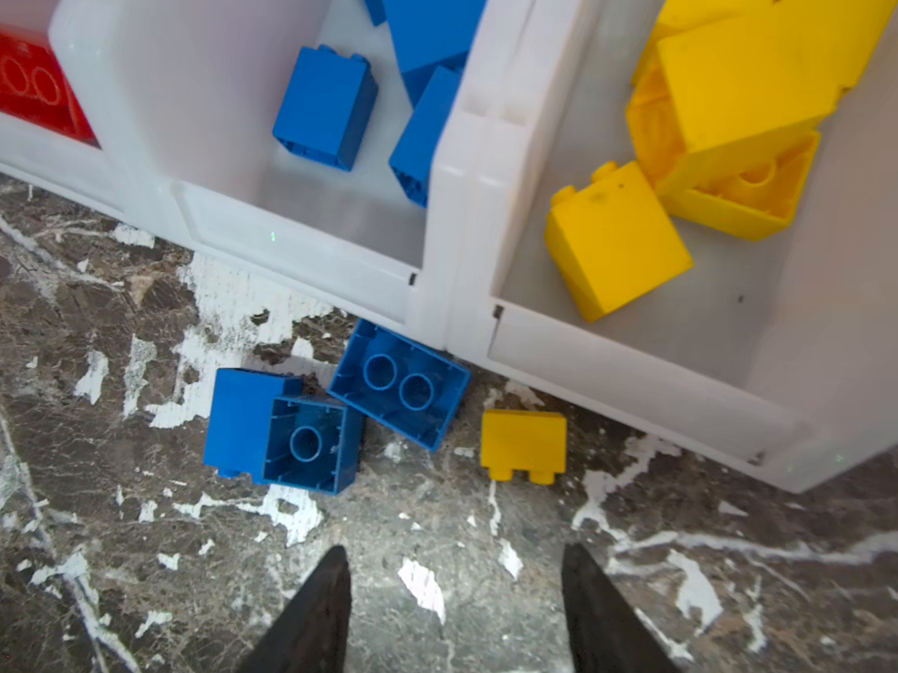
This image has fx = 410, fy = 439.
Suppose someone exchanges the positions of the yellow brick at <523, 438> and the small square blue brick at <247, 391>; where would the small square blue brick at <247, 391> sit relative to the yellow brick at <523, 438> in the photo, left or right? Return JSON.
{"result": "right"}
Looking from the camera, should the label 'the yellow brick at <523, 438> is on the right of the small square blue brick at <247, 391>' be rejected? Return JSON.
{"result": "no"}
